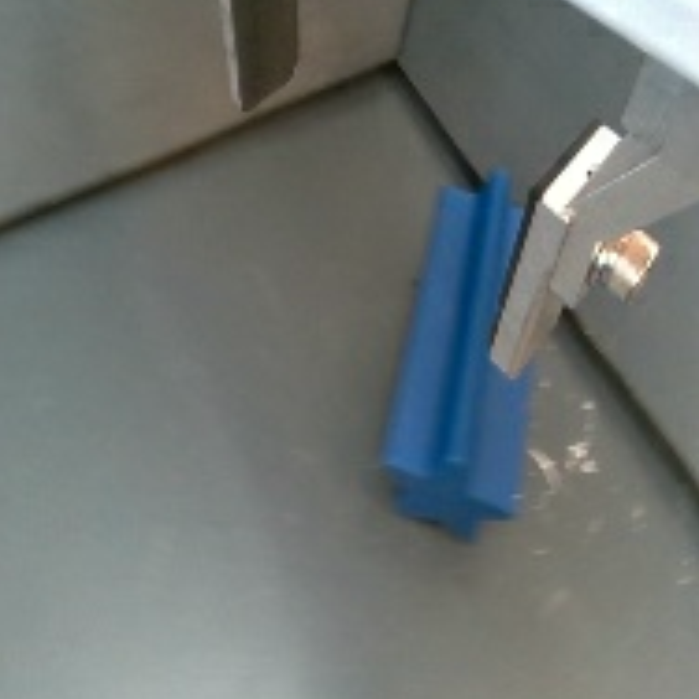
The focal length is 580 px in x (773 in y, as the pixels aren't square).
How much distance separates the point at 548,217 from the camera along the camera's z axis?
0.353 ft

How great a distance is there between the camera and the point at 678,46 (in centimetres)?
6.7

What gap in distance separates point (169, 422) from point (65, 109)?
11.8 cm

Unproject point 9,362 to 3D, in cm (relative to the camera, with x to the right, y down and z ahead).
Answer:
(-13.3, 0.4, 22.5)

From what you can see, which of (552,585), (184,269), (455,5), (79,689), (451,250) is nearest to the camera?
(79,689)

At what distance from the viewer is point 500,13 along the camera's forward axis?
0.895 feet

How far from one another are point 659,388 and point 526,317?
12.4 centimetres

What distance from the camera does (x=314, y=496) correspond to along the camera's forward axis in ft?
0.69

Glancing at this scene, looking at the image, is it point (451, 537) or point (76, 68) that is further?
point (76, 68)

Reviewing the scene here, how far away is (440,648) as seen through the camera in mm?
191

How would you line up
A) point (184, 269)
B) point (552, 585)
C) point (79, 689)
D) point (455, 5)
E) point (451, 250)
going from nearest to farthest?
point (79, 689) → point (552, 585) → point (451, 250) → point (184, 269) → point (455, 5)

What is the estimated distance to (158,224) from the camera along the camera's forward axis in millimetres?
259

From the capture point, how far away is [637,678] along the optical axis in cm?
19.1

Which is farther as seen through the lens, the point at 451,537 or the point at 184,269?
the point at 184,269

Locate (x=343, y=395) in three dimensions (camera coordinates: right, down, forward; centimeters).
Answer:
(-0.2, 1.3, 22.8)

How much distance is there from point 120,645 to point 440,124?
8.73 inches

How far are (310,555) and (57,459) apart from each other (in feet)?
0.31

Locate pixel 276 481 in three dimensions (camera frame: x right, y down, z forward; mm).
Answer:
(-26, 36, 212)

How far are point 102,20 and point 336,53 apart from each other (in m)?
0.11

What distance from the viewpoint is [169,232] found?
0.26m

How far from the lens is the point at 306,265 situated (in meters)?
0.25

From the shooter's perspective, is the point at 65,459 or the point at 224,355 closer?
the point at 65,459

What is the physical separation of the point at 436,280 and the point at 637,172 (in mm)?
127
